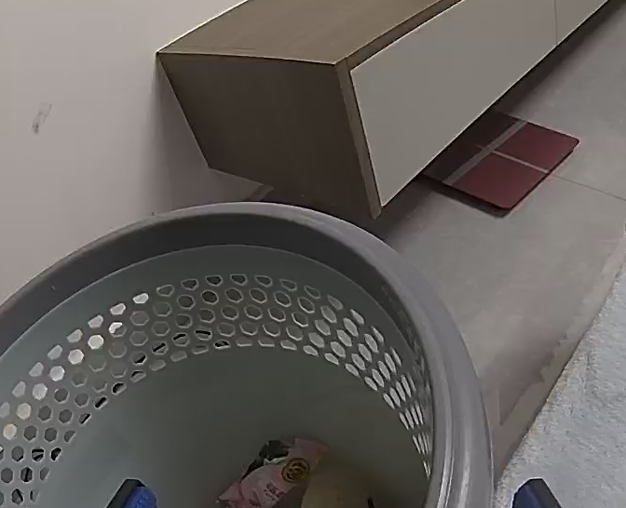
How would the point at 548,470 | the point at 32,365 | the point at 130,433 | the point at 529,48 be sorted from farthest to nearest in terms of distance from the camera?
the point at 529,48
the point at 130,433
the point at 32,365
the point at 548,470

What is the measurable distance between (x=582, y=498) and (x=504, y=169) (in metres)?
0.871

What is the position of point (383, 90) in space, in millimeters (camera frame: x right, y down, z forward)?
(73, -177, 596)

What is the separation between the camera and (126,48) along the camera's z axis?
69.0 centimetres

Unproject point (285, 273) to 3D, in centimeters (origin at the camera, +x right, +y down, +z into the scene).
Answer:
(-1.3, 0.9, 26.5)

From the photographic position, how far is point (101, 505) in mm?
317

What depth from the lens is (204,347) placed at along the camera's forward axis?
0.318 metres

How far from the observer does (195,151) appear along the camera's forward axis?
2.698ft

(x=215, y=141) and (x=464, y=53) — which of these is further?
(x=215, y=141)

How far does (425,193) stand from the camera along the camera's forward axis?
3.172ft

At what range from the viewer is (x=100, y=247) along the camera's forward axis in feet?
0.909

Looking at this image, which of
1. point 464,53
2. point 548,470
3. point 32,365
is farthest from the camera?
point 464,53

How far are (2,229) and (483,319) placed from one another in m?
0.639

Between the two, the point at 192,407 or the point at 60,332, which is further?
the point at 192,407

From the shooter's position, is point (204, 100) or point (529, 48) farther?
point (529, 48)

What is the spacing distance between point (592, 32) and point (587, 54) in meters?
0.164

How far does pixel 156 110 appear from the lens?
0.754m

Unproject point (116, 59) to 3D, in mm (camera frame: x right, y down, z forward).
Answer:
(-251, -260, 685)

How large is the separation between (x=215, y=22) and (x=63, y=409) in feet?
2.017

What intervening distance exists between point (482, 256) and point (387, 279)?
0.673 m

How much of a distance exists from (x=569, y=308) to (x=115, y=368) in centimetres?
62.7

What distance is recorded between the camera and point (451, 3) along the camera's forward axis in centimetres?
63.7

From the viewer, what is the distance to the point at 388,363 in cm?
23.6
